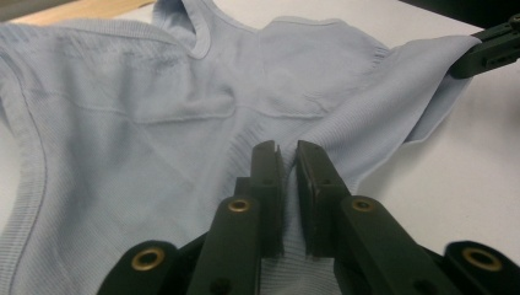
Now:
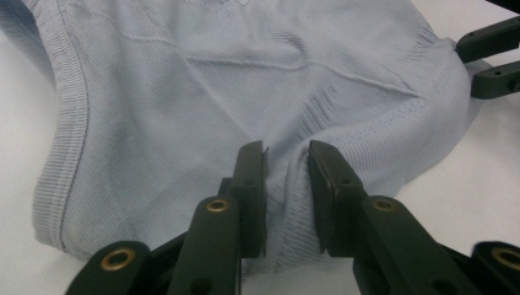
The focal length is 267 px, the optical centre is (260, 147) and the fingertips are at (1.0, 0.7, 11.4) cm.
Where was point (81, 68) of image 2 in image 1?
[41, 144]
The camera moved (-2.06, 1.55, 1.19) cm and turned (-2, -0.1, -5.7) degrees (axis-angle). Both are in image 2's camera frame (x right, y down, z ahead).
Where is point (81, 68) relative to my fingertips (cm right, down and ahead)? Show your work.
Same point in image 1: (41, 144)
Lens distortion: small
With the camera's turn undone = (41, 144) rotated by (2, 0.1, 5.7) degrees = (43, 113)
Parallax in y = 113 − 68 = 45 px
Pixels from centre = 113 − 147 = -34 px
Depth = (focal length × move down − pixels from centre × move ahead) ÷ parallax = (267 × 1.55 − (-34) × 1.19) ÷ 45 = (413.85 − (-40.46)) ÷ 45 = 454.31 ÷ 45 = 10.1 cm
Right of the camera = (x − centre x) × depth ÷ focal length = (81 − 260) × 10.1 ÷ 267 = -6.8 cm
Down from the camera = (y − centre y) × depth ÷ focal length = (68 − 147) × 10.1 ÷ 267 = -3.0 cm
Offset = (right, down, depth) − fingertips = (-6.8, -3.0, 10.1) − (1.0, 0.7, 11.4) = (-7.8, -3.7, -1.3) cm
Would closing now pinch that exact spot? no
